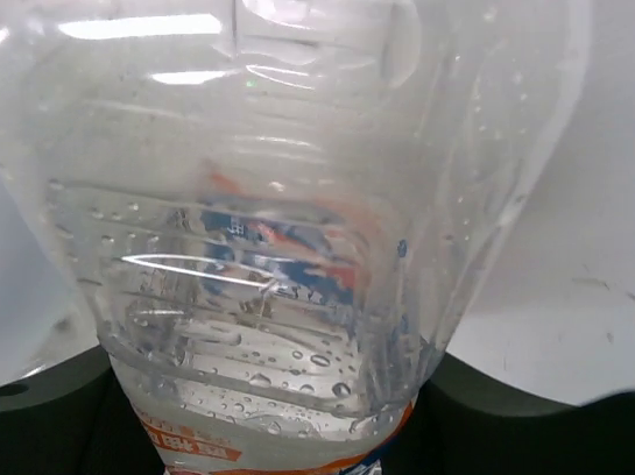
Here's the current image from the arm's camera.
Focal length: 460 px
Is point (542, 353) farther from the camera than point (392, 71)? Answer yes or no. Yes.
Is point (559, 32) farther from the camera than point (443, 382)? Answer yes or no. Yes.
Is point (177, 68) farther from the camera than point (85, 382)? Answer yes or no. Yes.
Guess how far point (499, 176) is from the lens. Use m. ~0.196 meters.
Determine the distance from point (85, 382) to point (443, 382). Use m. ~0.064 meters.
